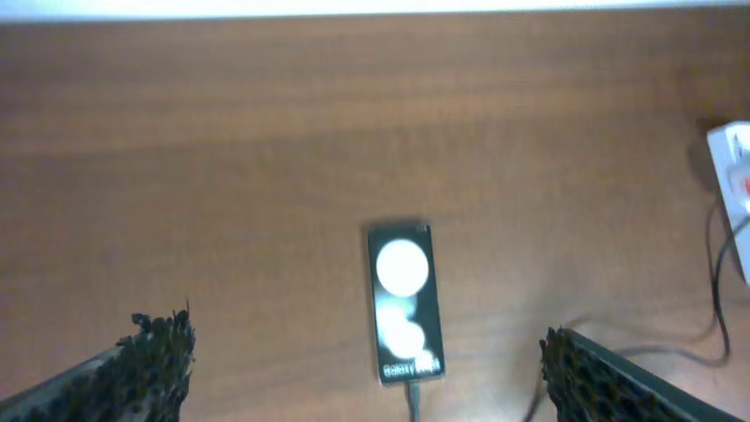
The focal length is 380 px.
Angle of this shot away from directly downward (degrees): 13
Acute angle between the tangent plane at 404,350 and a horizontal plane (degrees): 1
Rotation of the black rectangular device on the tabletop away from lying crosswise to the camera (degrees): 85
